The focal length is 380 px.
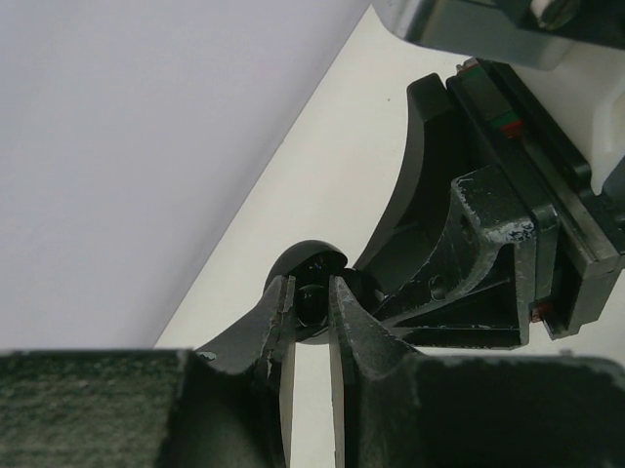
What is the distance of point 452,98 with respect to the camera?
11.9 cm

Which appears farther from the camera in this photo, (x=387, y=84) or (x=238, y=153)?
(x=238, y=153)

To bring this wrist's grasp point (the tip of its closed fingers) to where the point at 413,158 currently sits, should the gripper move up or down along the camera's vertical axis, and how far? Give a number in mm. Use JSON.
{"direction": "up", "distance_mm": 47}

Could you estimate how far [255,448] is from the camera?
65mm

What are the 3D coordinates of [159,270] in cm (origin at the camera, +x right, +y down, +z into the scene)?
(-28.1, 6.0, 70.1)

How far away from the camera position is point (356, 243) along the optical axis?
505 mm

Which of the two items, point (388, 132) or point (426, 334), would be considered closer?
point (426, 334)

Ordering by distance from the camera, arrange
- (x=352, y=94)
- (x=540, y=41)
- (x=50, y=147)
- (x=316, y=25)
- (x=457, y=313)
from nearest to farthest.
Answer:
(x=540, y=41) < (x=457, y=313) < (x=50, y=147) < (x=352, y=94) < (x=316, y=25)

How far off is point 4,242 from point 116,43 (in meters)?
0.328

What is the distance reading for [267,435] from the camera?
0.065 meters

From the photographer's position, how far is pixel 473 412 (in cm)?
3.0

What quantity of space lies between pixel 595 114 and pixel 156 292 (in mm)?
738

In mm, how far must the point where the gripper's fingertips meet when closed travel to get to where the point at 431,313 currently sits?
50

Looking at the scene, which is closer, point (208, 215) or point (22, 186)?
point (22, 186)

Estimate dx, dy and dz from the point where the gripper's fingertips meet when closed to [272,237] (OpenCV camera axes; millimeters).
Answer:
(-65, -19, 471)

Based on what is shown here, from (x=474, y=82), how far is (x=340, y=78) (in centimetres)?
59.9

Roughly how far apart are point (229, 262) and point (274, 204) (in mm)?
130

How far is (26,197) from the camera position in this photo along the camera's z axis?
0.540 meters

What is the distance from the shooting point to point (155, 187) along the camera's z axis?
0.639 meters

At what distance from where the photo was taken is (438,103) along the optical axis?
0.119m

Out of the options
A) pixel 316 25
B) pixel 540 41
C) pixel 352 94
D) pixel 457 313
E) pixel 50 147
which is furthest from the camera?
pixel 316 25

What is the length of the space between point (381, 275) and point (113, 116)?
0.543 metres

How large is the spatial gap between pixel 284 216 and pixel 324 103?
8.56 inches

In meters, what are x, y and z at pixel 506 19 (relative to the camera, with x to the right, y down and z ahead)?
(0.032, -0.036, 0.063)

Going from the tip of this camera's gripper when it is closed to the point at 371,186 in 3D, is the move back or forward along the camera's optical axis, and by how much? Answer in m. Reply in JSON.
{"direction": "forward", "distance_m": 0.377}

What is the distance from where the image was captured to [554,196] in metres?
0.093

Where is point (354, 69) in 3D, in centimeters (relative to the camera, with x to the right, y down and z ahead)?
(7.2, -28.7, 65.0)
